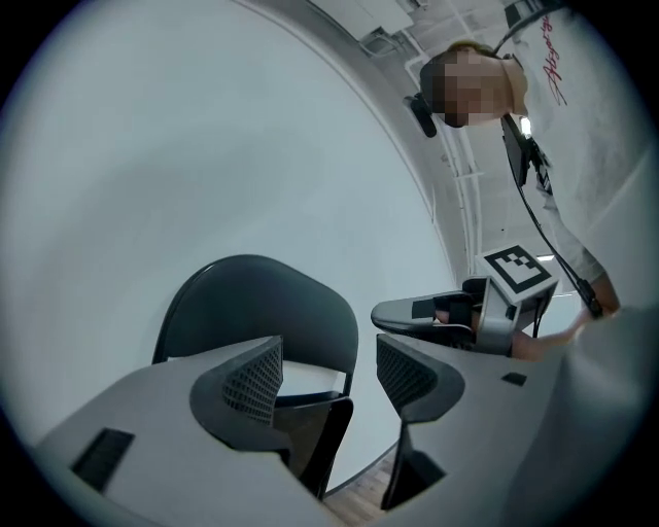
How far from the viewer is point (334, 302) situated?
368 mm

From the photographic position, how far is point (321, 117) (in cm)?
41.6

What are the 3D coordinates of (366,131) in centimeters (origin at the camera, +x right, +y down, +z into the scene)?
(18.3, -65.5, 63.0)

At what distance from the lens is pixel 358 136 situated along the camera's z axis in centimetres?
57.0

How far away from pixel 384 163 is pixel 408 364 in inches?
35.72

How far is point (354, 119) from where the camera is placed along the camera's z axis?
570mm

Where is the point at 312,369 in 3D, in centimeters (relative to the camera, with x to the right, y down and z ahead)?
(-4.0, 25.5, 32.7)

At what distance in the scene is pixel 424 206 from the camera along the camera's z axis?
1203 mm

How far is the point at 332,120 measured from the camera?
45.3 cm

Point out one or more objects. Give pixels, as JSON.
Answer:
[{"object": "chair", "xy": [257, 309]}]

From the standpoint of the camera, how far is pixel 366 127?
63.9cm

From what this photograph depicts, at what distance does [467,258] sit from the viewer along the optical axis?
238.3cm

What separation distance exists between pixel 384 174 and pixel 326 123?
38.8 cm
